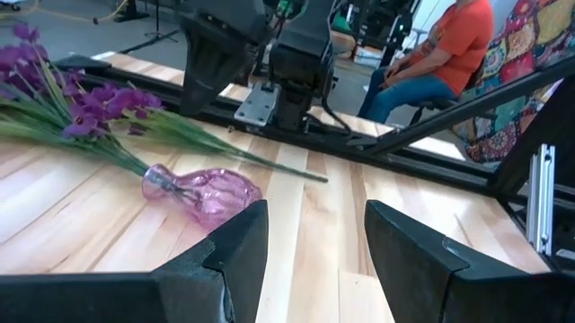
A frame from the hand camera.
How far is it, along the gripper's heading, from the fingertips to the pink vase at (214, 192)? The approach-axis offset between the TCP and the pink vase at (214, 192) is 0.165 metres.
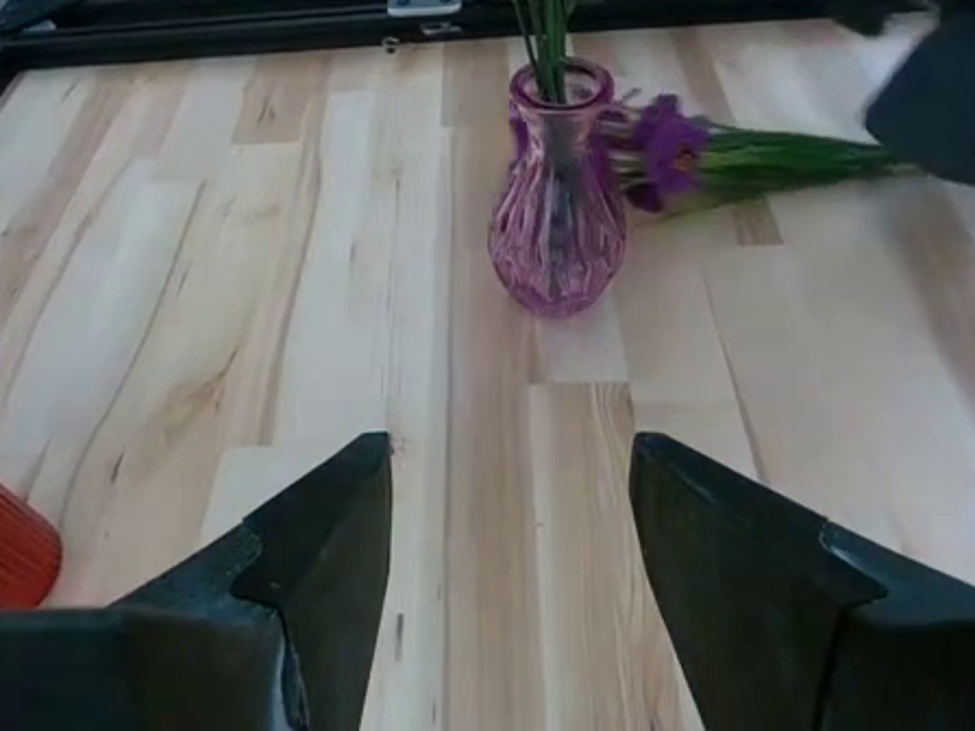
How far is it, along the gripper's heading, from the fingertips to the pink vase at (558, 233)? The approach-axis offset between the TCP and the pink vase at (558, 233) is 0.191 metres.
